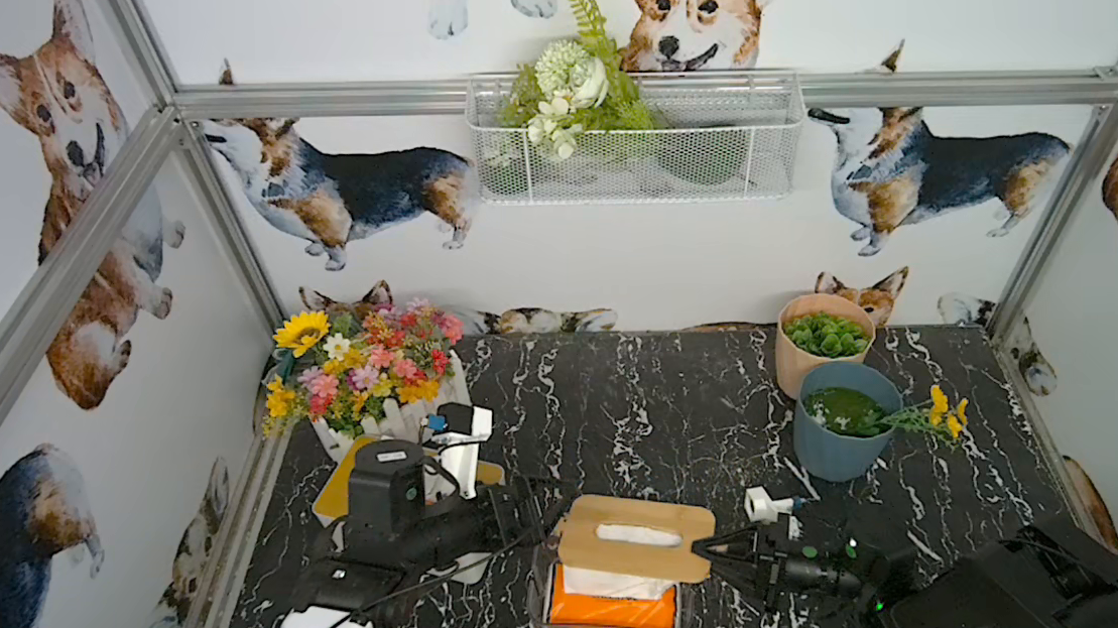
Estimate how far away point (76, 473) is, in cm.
77.3
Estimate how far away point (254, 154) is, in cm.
101.5
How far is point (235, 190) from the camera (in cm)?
105.5
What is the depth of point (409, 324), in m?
1.03
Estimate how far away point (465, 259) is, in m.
1.16
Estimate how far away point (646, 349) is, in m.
1.23
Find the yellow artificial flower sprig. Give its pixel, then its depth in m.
(933, 416), 0.933 m
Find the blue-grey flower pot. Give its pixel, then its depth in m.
(840, 427), 1.031 m
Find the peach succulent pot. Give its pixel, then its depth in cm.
(811, 330), 106.9 cm
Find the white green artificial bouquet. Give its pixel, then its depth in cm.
(572, 87), 80.1 cm
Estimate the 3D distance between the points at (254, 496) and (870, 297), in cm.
99.7
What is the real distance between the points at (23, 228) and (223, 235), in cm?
34.5
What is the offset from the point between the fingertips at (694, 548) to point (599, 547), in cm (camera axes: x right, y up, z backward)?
-10.6, 0.0, -0.5
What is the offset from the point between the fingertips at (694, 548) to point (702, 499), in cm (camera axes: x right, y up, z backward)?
3.1, 2.9, -19.4
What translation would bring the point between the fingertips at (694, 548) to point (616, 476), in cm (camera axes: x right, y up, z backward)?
-8.7, 5.9, -21.7
